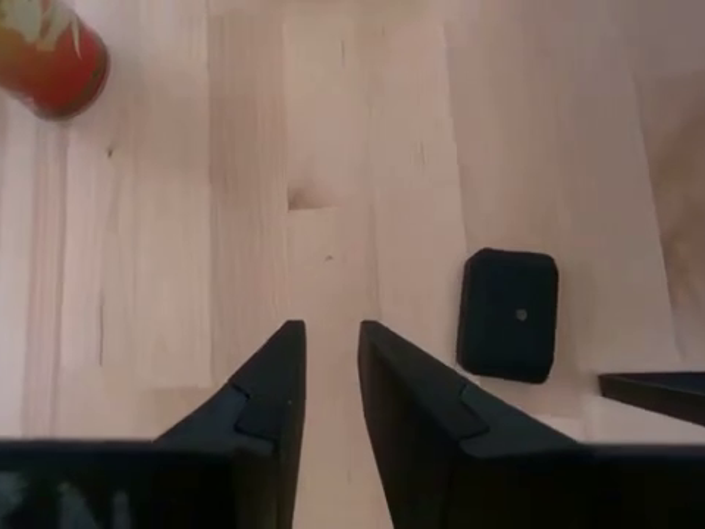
Query: Which way, right or left, would the small black block at (505,343) travel in the picture if someone kicked it straight at the can at (22,41)?
Options: right | left
Result: left
Query: Poking the can at (22,41) so it moves away from the image's vertical centre line: left or right side?
Options: left | right
Result: right
Query: For someone behind the camera facing the same way, is the small black block at (505,343) on their right-hand side?
Options: no | yes
Result: yes
Query: Would a line sliding down from the top of the photo reach the can at (22,41) before the small black block at (505,343)?
Options: yes | no
Result: yes
